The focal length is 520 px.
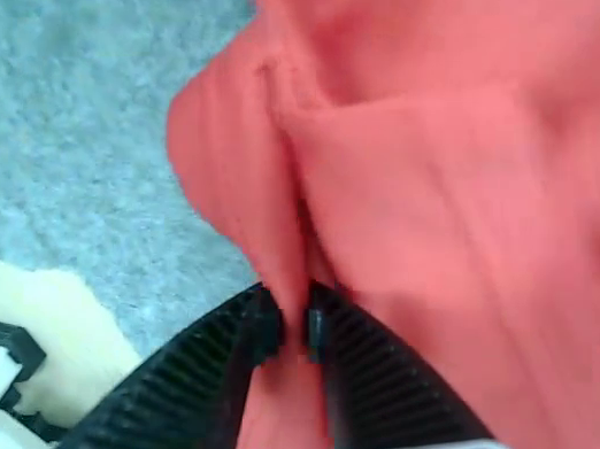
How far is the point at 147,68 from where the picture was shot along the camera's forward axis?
0.370 feet

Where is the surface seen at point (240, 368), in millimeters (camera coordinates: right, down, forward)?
(-12, 30, 109)

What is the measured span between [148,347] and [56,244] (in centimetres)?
4.1

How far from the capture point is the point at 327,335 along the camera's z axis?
115 millimetres

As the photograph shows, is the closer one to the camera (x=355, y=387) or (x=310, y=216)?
(x=355, y=387)

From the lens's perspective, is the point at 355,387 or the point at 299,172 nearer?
the point at 355,387

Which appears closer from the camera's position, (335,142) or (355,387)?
(355,387)

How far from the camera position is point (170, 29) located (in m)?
0.108

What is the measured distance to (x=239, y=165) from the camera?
12.3cm

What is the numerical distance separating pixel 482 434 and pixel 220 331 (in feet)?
0.180

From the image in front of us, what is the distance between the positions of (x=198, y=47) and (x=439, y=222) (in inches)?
2.75

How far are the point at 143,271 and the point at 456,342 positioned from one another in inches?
3.46

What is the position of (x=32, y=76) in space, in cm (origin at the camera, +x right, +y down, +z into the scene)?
(-5.9, -3.3, 11.7)

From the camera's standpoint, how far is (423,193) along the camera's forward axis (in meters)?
0.127

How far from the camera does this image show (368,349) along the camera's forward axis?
0.106m

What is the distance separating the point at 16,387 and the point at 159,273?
0.247 ft

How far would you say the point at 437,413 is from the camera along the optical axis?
0.090m

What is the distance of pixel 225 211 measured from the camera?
12.8 centimetres

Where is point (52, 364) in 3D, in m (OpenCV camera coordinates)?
(-0.079, 0.045, 0.168)

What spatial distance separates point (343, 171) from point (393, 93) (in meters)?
0.021

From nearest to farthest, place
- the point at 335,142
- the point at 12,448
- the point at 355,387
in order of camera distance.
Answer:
1. the point at 355,387
2. the point at 335,142
3. the point at 12,448

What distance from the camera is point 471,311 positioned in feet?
0.454

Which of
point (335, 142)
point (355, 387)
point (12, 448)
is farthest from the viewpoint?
point (12, 448)
